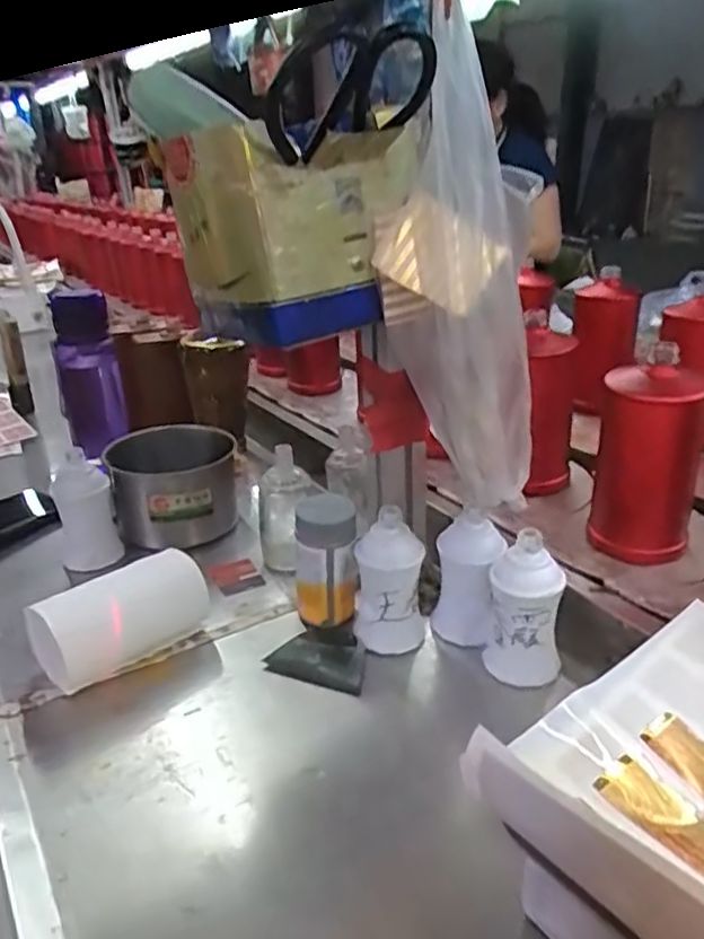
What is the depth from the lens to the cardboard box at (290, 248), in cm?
50.3
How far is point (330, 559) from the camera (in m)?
0.590
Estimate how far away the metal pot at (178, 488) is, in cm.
78.1
